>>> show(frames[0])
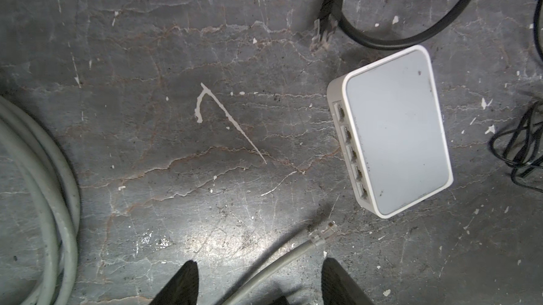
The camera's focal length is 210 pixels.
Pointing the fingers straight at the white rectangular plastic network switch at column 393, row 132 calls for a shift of 96 mm to the right and 37 mm up.
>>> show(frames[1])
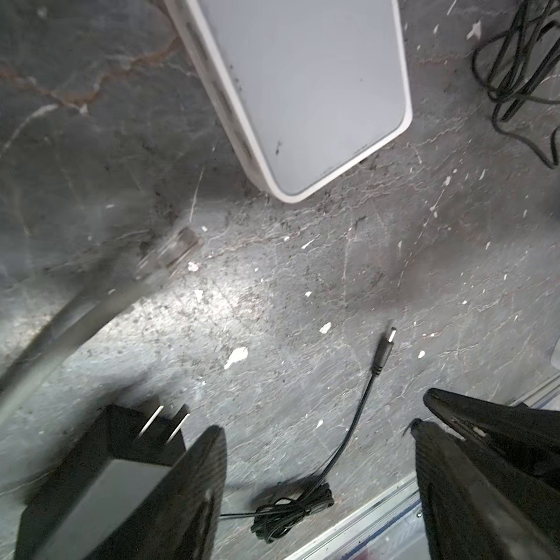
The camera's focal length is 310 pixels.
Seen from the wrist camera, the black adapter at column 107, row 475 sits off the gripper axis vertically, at 22 mm down.
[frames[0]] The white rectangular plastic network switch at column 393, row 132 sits 145 mm from the camera.
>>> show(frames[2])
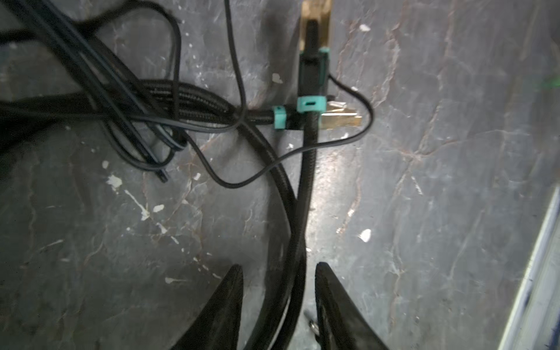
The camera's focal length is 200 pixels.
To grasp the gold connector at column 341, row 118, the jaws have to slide right.
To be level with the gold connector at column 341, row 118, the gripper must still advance 29 mm.
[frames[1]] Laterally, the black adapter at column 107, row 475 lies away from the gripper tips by 73 mm to the left.
